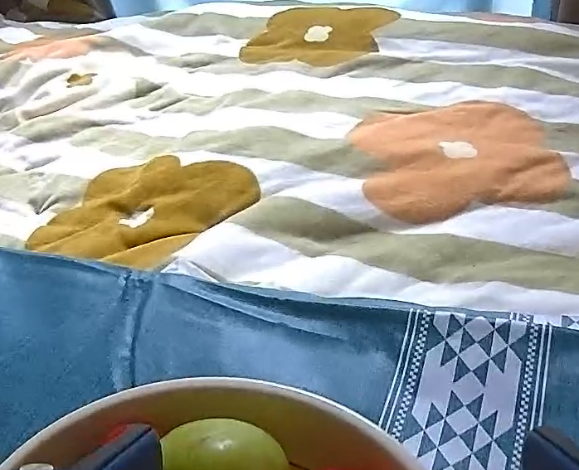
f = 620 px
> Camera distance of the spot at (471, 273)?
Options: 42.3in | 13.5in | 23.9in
23.9in
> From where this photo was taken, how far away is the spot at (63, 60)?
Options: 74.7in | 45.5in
45.5in
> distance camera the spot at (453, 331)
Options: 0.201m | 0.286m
0.286m
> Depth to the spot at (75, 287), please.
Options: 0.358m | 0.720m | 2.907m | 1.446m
0.358m
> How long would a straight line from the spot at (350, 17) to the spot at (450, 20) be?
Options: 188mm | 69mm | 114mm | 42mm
188mm
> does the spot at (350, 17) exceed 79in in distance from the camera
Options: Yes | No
No
